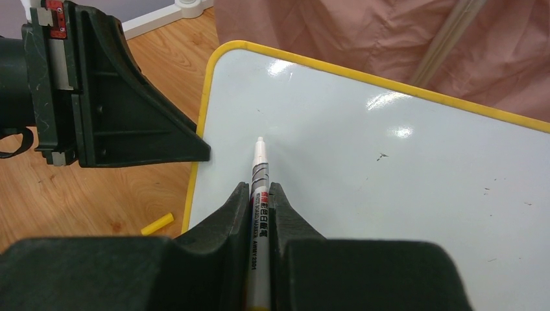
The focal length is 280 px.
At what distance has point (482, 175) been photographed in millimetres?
179

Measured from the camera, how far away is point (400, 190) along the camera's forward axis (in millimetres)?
194

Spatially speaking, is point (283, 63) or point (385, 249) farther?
point (283, 63)

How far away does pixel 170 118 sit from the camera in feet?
0.639

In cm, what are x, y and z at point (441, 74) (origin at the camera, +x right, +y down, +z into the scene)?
(20.9, -9.8, 34.1)

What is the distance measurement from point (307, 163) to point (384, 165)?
5.3cm

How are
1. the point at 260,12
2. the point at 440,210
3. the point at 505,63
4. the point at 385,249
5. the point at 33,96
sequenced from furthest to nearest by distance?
the point at 260,12
the point at 505,63
the point at 440,210
the point at 33,96
the point at 385,249

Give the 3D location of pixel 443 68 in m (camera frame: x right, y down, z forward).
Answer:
(0.208, -0.104, 0.335)

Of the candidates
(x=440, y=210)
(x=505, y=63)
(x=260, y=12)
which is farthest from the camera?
(x=260, y=12)

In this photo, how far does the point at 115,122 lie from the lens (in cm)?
18.3

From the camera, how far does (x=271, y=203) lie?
114 millimetres

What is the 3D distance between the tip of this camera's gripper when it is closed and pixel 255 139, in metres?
0.064

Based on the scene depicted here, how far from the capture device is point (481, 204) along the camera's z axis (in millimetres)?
184

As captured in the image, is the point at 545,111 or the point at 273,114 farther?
the point at 545,111

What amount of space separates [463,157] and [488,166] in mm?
16

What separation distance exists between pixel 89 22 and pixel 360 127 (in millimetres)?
177

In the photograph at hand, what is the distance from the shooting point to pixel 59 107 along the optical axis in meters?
0.162

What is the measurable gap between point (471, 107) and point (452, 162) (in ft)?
0.121

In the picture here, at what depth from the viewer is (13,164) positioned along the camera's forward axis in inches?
15.60

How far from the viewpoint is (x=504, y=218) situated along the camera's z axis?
0.184 metres

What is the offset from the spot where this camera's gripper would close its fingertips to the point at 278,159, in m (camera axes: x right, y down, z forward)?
(0.011, -0.015, 0.056)

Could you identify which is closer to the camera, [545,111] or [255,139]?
[255,139]

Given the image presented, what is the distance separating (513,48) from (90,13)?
1.212 feet

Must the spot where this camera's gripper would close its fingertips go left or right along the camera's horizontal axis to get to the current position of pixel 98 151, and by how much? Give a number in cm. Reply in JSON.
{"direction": "left", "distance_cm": 10.7}

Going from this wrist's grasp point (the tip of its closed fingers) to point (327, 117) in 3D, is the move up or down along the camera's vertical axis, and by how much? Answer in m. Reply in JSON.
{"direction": "up", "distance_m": 0.044}

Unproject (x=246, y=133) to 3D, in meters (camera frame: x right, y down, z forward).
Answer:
(-0.019, -0.015, 0.205)

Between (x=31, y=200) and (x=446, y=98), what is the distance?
0.484m
